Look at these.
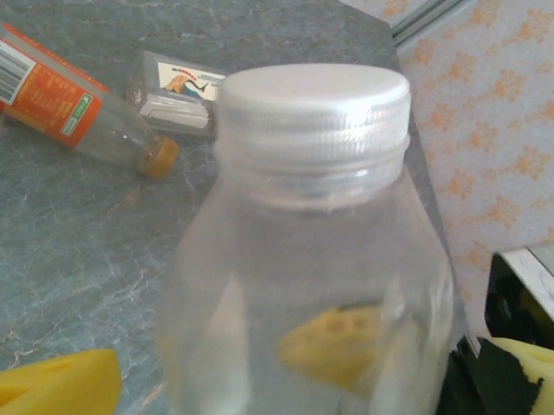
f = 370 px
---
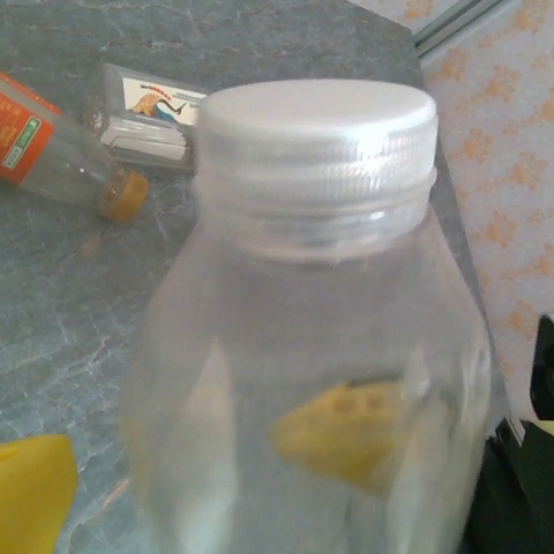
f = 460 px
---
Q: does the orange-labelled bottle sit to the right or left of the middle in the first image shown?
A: Left.
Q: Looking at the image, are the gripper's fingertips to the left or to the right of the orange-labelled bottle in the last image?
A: Right.
